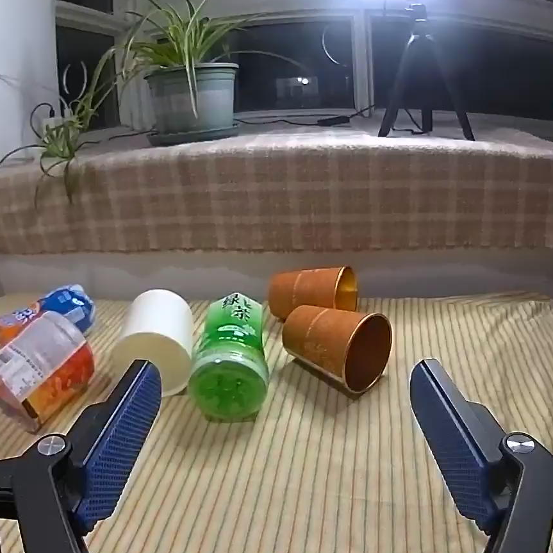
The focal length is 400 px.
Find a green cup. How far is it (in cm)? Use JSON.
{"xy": [229, 361], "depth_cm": 28.8}
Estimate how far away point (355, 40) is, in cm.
102.8
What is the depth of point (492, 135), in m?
0.514
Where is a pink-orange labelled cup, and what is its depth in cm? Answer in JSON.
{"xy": [40, 371], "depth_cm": 27.8}
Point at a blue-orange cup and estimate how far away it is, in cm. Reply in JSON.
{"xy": [50, 311], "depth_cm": 32.5}
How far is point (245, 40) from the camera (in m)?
1.092
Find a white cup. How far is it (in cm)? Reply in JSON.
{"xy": [159, 339], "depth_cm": 31.5}
